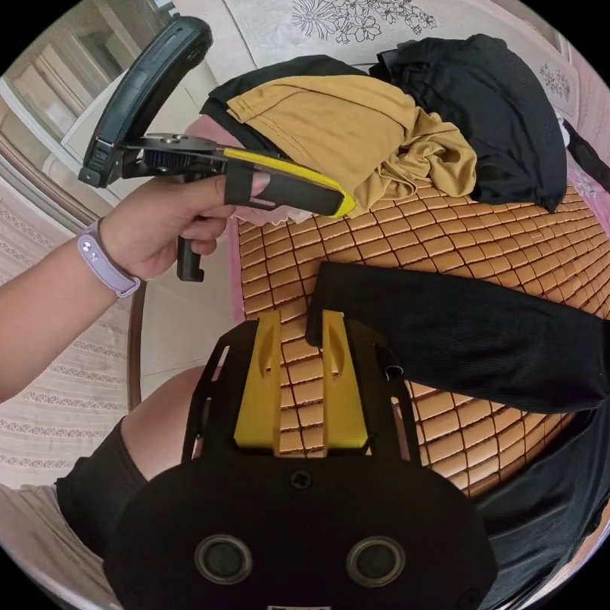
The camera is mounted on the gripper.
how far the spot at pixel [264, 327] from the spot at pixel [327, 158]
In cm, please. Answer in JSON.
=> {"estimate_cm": 18.9}
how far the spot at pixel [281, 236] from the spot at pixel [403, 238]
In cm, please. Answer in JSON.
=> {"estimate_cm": 15.7}
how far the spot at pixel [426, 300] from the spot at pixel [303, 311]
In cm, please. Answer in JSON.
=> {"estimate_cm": 13.3}
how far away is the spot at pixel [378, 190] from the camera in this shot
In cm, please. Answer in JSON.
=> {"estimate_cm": 23.7}
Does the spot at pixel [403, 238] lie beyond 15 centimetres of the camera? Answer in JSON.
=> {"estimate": true}
